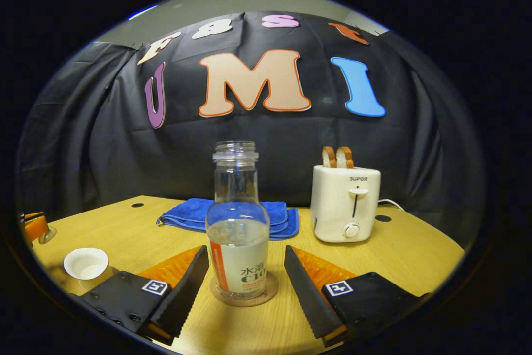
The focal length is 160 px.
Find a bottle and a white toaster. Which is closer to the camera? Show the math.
Bottle: pixel (238, 218), depth ≈ 12.3 cm
White toaster: pixel (345, 186), depth ≈ 24.2 cm
Compare the depths: 12.3 < 24.2
Answer: bottle
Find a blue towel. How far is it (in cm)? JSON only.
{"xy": [185, 216], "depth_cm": 39.3}
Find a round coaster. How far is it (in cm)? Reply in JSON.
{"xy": [264, 297], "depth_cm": 14.8}
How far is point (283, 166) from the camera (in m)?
0.489
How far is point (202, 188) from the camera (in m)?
0.582
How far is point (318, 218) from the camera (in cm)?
29.2
